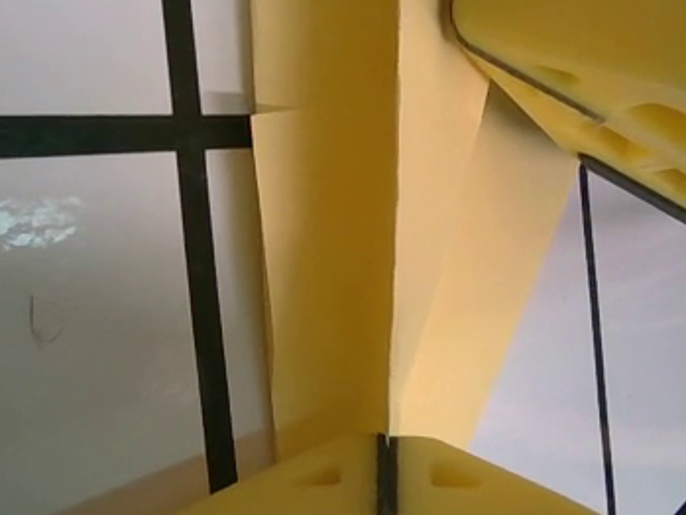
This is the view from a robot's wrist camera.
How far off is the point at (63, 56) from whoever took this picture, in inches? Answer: 3.0 in
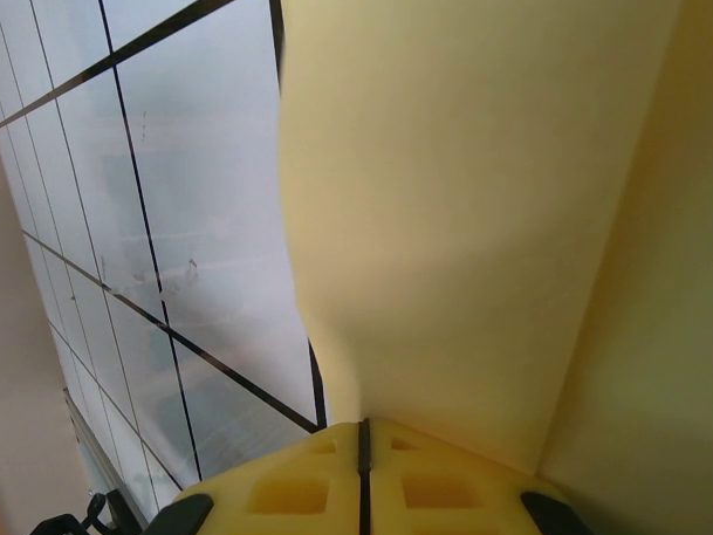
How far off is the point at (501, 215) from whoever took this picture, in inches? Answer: 2.4 in
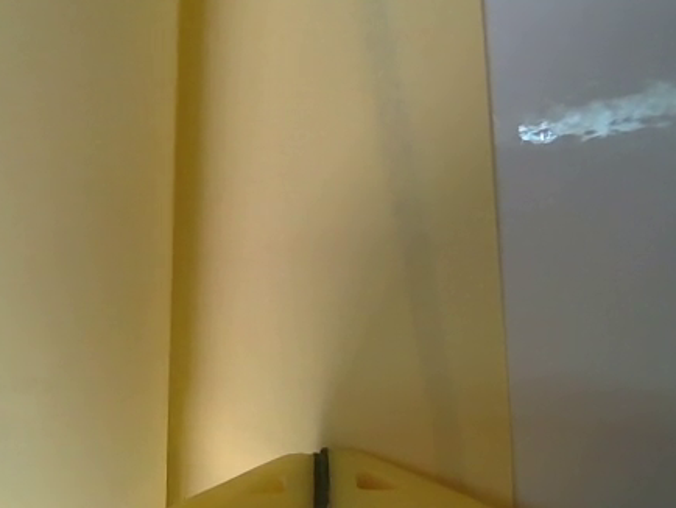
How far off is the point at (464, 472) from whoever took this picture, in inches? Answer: 3.0 in
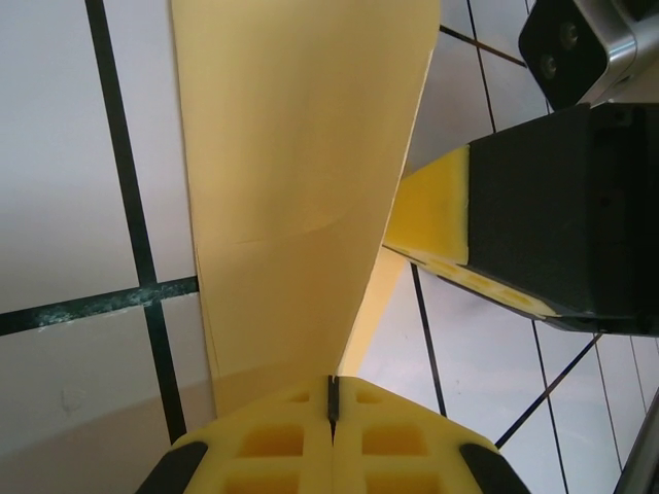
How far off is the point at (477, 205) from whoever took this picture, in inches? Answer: 4.5 in
